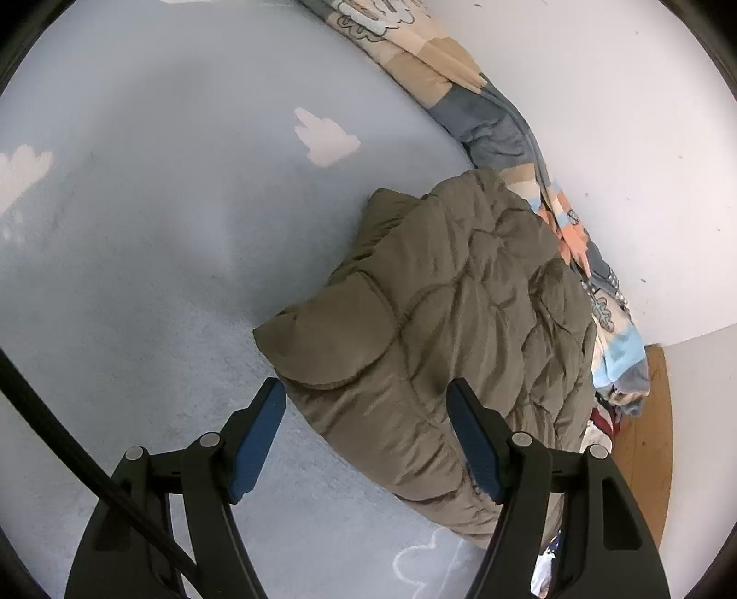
Measure how much further back the point at [334, 212] is relative to the point at [162, 224].
A: 3.5 inches
B: 5.8 inches
C: 2.1 inches
D: 9.6 inches
A

Tell me how far into the scene the point at [511, 444] sits, measured from the camera.
A: 4.5 inches
B: 2.7 inches
B

Work out which of the point at [247, 506] and the point at [360, 480] is closer to the camera.
A: the point at [360, 480]
B: the point at [247, 506]
B

Find which of the point at [535, 422] and the point at [395, 151] lies farther from the camera.
A: the point at [395, 151]
B: the point at [535, 422]
A

